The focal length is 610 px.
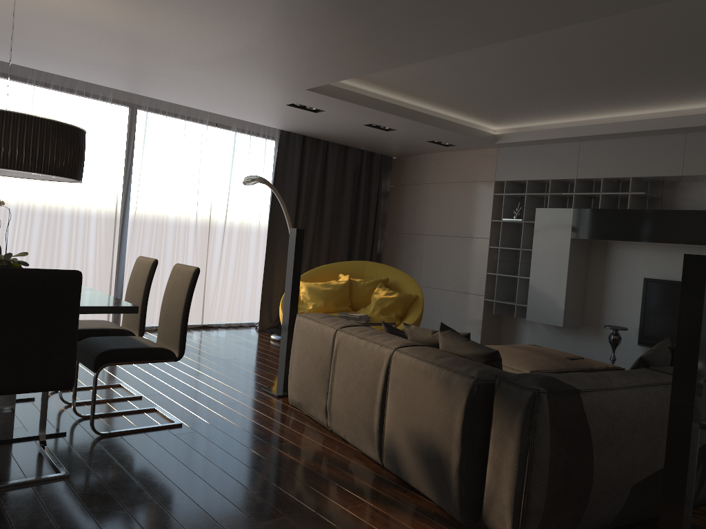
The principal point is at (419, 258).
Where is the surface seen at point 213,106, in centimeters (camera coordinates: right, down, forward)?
(-217, -160, 637)

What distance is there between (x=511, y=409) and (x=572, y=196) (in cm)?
465

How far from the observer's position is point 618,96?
209 inches

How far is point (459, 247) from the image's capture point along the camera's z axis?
7.70 meters

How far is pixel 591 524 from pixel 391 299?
393cm

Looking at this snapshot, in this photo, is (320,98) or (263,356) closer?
(320,98)

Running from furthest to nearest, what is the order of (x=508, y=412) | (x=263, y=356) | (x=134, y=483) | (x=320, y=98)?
(x=263, y=356)
(x=320, y=98)
(x=134, y=483)
(x=508, y=412)

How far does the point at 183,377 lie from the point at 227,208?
9.89 ft

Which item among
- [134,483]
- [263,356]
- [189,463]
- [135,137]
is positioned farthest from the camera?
[135,137]

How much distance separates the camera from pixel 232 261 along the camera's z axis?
759 cm

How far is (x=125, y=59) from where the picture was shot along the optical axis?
15.9ft

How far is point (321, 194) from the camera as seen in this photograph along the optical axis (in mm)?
8201

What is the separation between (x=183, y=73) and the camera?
5.12m

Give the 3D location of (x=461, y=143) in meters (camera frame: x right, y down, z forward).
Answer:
(0.50, -1.38, 7.26)

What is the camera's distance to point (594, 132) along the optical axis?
613 cm

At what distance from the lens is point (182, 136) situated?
6.95 metres

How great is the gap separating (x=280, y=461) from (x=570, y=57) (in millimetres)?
3373

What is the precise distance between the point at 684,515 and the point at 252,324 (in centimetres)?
642

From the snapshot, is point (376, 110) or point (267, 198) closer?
point (376, 110)

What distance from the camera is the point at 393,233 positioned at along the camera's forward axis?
29.0ft

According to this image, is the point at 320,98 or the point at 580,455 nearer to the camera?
the point at 580,455

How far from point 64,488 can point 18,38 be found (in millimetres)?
3551

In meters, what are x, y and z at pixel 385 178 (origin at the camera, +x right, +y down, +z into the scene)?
(-0.50, -1.19, 8.99)
